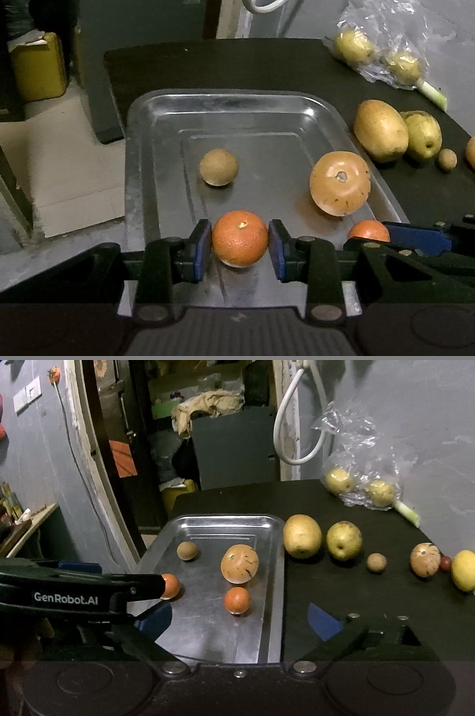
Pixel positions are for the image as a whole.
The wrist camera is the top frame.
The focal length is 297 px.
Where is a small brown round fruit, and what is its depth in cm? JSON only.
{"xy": [218, 167], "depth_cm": 20.6}
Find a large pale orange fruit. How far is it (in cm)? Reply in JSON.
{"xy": [340, 183], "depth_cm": 19.9}
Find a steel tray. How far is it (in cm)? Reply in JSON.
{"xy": [221, 99], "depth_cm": 28.4}
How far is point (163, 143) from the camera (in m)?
0.242
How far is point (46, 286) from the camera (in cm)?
6.3
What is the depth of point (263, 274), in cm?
17.7
